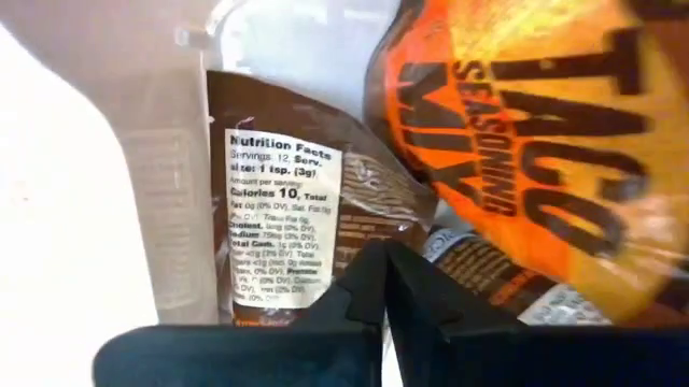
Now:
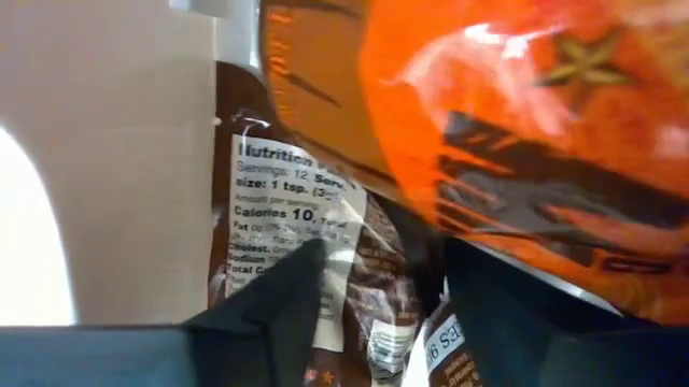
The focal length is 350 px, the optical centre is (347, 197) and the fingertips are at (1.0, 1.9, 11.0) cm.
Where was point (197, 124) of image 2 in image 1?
[193, 124]
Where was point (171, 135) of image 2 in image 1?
[171, 136]
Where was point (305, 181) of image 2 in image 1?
[287, 163]
